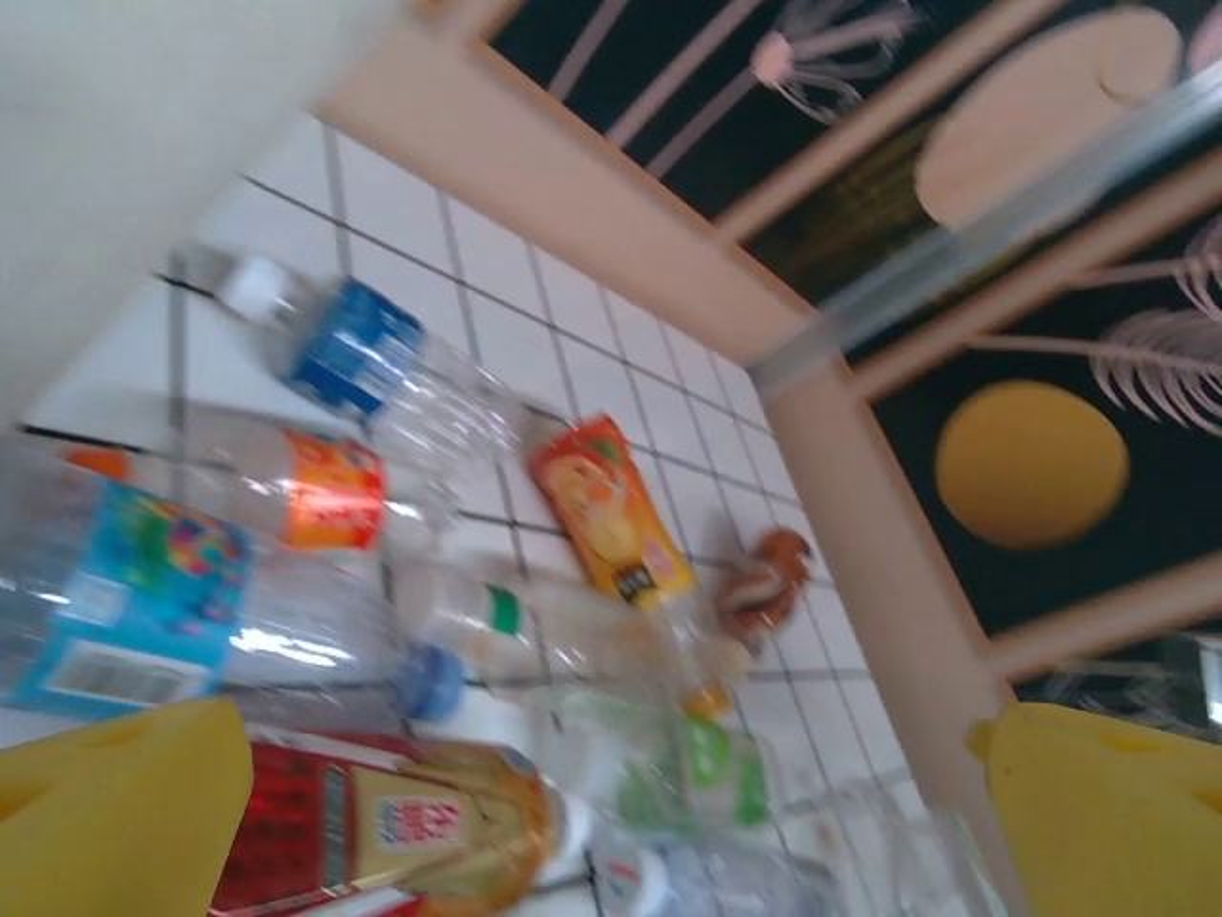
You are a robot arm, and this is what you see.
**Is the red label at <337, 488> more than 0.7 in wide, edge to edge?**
yes

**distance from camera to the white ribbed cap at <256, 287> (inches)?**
13.7 in

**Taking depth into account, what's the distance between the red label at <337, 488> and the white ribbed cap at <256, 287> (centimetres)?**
11.2 cm

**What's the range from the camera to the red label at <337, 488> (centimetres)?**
30.9 cm

